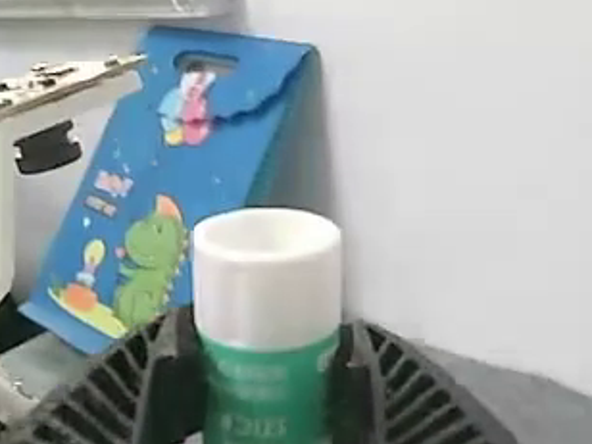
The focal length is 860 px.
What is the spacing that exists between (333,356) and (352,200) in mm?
528

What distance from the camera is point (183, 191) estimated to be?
638mm

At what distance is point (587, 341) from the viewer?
1.800 ft

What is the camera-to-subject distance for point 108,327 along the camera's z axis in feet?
2.104

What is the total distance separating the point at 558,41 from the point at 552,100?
3.6 centimetres

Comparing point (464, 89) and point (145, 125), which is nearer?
point (464, 89)

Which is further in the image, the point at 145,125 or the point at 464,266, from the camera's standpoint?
the point at 145,125

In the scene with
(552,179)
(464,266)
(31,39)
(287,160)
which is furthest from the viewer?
(31,39)

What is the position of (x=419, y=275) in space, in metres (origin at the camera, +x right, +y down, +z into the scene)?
(0.090, 0.039, 0.629)

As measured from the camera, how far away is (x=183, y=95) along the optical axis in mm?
671

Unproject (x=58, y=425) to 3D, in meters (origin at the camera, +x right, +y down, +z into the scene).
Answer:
(-0.027, 0.023, 0.100)

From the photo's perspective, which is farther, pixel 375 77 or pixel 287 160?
pixel 287 160

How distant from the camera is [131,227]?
66.2 cm

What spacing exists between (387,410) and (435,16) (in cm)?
46.7

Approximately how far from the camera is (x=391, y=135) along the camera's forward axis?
1.968ft

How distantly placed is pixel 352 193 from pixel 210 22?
0.601ft

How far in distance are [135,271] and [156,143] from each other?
4.07 inches

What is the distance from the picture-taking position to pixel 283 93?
2.000 feet

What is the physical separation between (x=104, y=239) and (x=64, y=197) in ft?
0.934

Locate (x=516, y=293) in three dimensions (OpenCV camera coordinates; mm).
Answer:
(146, 47, 574)

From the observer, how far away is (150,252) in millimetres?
639

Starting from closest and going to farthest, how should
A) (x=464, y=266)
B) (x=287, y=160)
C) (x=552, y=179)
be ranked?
1. (x=552, y=179)
2. (x=464, y=266)
3. (x=287, y=160)

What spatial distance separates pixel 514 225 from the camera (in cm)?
55.7
